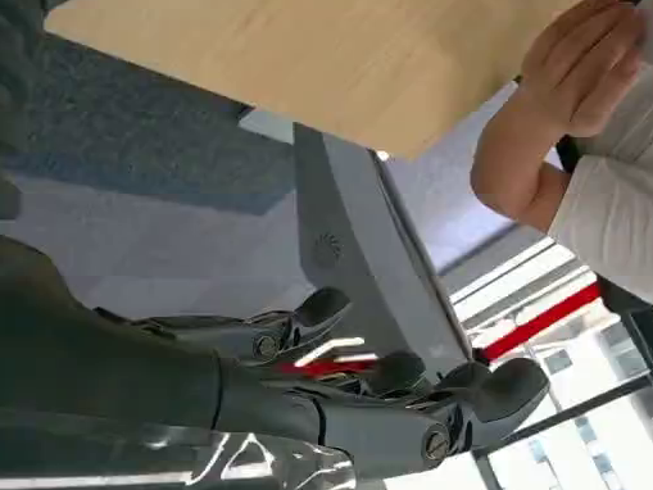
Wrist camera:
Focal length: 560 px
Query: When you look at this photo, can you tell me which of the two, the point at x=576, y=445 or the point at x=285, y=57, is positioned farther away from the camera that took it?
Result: point at x=576, y=445
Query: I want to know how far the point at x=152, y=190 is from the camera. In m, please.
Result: 1.95
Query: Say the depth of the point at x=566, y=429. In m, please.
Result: 3.55
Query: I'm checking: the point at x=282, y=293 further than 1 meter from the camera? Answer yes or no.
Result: yes
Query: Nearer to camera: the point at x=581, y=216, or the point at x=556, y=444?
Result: point at x=581, y=216
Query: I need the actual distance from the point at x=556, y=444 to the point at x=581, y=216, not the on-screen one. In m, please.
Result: 3.47
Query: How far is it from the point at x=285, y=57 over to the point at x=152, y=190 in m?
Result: 1.59
